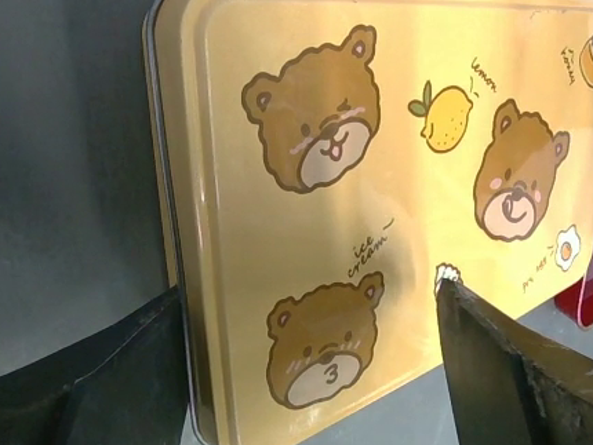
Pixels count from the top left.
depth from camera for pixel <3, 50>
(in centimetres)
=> 12.9 centimetres.
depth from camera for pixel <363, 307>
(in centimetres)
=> 14.7 centimetres.
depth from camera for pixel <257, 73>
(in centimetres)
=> 11.0 centimetres.
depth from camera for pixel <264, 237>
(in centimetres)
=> 12.1 centimetres.
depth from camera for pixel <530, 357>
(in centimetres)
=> 8.9 centimetres.
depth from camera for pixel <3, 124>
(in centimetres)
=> 13.2 centimetres.
